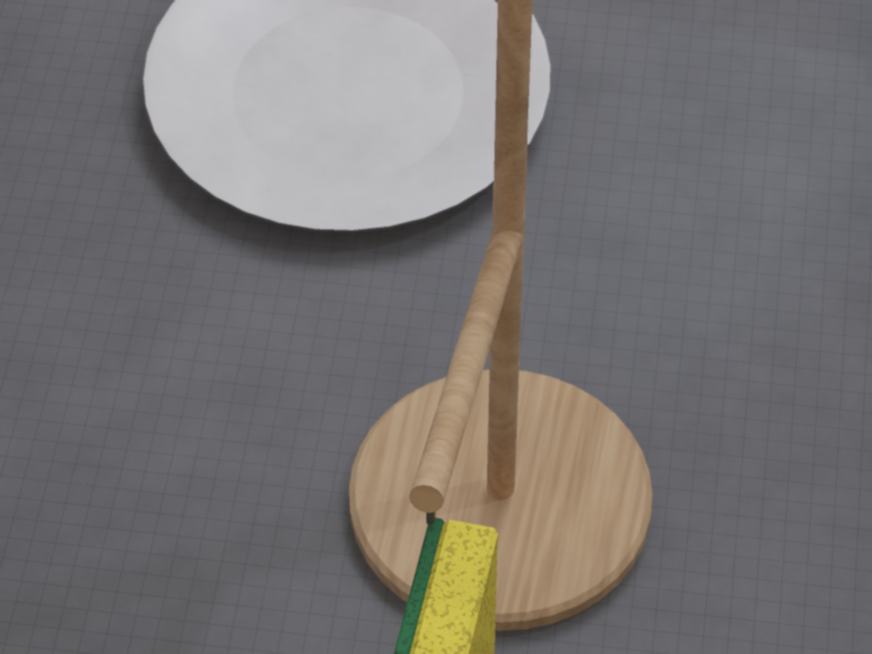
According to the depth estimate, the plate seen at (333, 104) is 5 feet from the camera.
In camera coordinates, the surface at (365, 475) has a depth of 5 feet.
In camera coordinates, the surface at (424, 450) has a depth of 4 feet.
